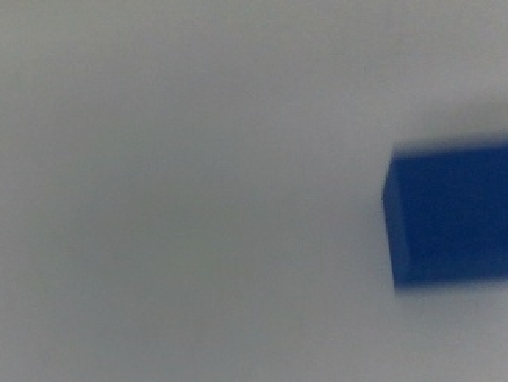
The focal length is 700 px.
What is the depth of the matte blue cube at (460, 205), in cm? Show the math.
Physical size ≈ 5.9 cm
Endpoints: (452, 147), (471, 280)
Apparent size = √((471 - 452)² + (280 - 147)²) = 134 px
Distance = focal length · physical size / apparent size = 700 · 5.9 / 134 = 30.8 cm
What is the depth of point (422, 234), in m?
0.284
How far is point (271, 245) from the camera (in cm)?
34.1
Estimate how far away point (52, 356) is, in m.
0.344
